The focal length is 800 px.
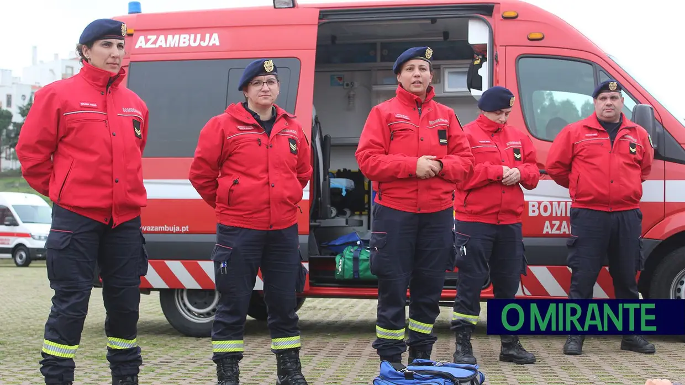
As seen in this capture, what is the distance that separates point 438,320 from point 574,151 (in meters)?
2.97

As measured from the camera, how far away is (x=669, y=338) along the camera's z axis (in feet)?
21.6

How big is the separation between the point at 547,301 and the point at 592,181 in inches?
40.3

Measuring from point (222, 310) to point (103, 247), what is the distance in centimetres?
80

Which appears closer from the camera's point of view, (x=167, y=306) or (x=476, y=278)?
(x=476, y=278)

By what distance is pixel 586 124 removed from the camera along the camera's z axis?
598cm

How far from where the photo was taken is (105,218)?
4.17 m

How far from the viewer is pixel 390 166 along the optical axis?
15.4 ft

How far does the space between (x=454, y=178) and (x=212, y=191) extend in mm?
1459

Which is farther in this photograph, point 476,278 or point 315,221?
point 315,221

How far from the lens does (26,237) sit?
2123cm

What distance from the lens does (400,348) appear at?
192 inches

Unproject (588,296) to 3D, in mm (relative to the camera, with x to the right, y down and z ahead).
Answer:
(1843, 780, 6020)

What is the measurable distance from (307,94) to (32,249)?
16.8 metres

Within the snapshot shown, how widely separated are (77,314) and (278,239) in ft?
3.95

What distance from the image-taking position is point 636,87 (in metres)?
6.45

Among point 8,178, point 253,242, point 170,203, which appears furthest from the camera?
point 8,178

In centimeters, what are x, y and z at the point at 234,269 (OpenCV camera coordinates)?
(-62, 45, 461)

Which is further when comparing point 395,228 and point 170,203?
point 170,203

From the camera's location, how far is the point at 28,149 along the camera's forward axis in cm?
408

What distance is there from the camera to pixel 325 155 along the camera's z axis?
7.53m

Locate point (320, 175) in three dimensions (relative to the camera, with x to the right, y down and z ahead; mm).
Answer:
(-198, -149, 7129)

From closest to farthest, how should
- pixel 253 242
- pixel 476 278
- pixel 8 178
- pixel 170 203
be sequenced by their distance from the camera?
pixel 253 242, pixel 476 278, pixel 170 203, pixel 8 178
